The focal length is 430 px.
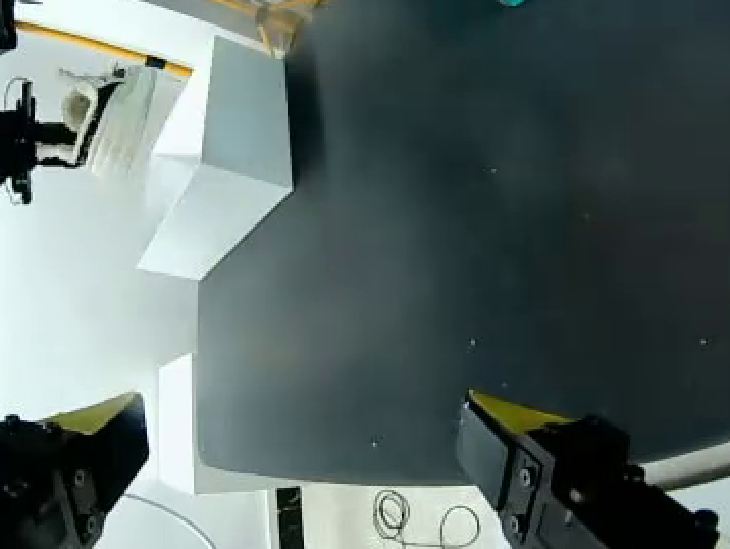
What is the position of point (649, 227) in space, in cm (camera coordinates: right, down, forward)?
(18.4, -2.6, 23.1)

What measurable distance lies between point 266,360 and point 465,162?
38.1cm

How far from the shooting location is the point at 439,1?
40.5 cm

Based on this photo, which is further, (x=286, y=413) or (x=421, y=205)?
(x=286, y=413)

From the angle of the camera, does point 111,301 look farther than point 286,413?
Yes

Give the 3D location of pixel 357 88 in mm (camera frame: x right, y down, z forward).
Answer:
(-5, -233, 508)

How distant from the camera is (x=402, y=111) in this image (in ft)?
1.429

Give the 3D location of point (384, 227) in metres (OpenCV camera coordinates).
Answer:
(0.020, -0.047, 0.432)

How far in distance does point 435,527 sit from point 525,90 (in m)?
1.272

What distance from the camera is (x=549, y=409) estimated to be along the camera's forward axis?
0.876 feet

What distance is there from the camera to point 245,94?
605 millimetres

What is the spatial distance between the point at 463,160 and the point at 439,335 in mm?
152

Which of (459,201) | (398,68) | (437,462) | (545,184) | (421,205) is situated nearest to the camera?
(545,184)

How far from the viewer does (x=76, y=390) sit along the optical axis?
127.5 centimetres

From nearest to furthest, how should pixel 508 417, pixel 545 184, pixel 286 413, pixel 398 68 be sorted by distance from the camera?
pixel 508 417 → pixel 545 184 → pixel 398 68 → pixel 286 413

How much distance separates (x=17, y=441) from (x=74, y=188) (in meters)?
1.799

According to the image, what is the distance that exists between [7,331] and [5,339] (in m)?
0.032

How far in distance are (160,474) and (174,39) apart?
6.739 feet

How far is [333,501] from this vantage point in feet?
5.089

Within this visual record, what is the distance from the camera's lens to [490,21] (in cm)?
34.8

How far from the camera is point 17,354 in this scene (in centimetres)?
115.5

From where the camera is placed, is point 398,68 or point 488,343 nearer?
point 488,343

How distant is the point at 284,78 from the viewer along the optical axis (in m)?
0.680
